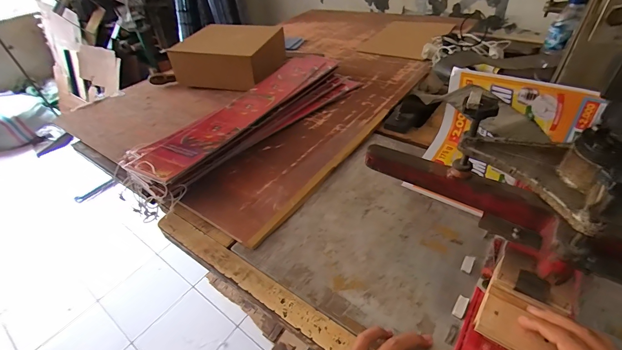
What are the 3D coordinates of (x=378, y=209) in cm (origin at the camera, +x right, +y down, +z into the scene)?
(11.6, 5.9, 53.5)

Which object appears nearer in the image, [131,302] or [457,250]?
[457,250]

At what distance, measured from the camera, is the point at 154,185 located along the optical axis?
564 millimetres

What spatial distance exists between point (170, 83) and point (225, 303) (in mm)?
974

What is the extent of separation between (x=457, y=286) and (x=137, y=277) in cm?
157.0

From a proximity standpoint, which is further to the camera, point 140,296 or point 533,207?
point 140,296

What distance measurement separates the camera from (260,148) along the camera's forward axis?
2.245ft

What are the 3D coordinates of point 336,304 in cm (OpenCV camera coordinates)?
(3.4, 17.1, 41.2)

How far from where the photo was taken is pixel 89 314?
1413 mm

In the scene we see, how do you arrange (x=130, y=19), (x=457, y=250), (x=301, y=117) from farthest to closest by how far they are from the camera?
(x=130, y=19), (x=301, y=117), (x=457, y=250)

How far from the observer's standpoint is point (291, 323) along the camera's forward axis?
0.405 m

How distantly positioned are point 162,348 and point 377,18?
1.702m

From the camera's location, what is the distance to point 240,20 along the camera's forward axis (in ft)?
7.085

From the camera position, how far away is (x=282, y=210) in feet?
1.762

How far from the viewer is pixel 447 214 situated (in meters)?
0.518

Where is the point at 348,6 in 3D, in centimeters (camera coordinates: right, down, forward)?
(23.6, -105.9, 197.1)

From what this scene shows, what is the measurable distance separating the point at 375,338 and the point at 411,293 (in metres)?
0.091

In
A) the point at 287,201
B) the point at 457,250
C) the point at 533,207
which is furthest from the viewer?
the point at 287,201

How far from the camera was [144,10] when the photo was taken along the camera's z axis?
208.8cm

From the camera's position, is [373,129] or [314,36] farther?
[314,36]

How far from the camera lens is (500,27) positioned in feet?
4.867

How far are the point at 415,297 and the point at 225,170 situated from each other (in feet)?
1.370

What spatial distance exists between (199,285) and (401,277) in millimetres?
1288
